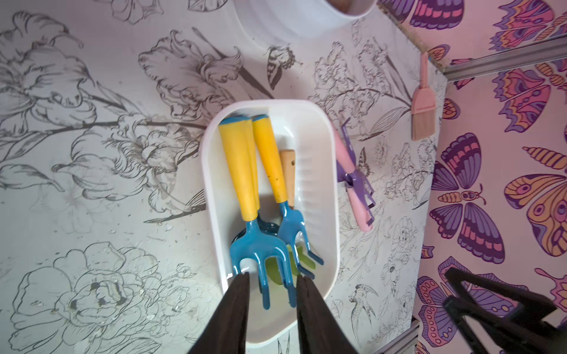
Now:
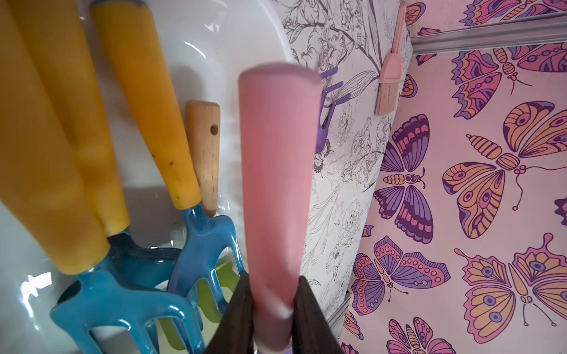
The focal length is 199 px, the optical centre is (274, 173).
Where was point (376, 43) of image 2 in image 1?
[402, 86]
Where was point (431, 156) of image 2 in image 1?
[486, 172]
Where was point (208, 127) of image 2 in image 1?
[290, 162]
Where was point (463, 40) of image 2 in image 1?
[499, 63]
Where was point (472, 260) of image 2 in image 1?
[560, 281]
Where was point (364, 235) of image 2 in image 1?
[425, 257]
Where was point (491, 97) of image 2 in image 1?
[543, 108]
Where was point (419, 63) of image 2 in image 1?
[458, 87]
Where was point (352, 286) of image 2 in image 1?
[419, 312]
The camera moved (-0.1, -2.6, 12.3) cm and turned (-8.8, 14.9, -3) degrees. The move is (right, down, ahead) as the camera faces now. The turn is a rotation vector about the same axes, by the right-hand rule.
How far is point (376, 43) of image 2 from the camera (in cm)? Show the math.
Match in image 1: (402, 86)
Lens distortion: small, but non-square pixels can throw off triangulation
Depth ≈ 34.2 cm
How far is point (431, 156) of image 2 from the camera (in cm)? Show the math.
Match in image 1: (486, 172)
Lens distortion: small
Corrected for the turn = (486, 172) rotated by (8.8, -14.9, 3) degrees = (400, 152)
Disparity in x = 400 − 431 = -31 px
Pixels from centre = 400 − 274 = 126 px
Depth = (focal length × move right − pixels from centre × move ahead) ÷ disparity = (199 × (-0.1) − 126 × 12.3) ÷ (-31) = (-19.9 − 1549.8) ÷ (-31) = -1569.7 ÷ (-31) = 50.6 cm
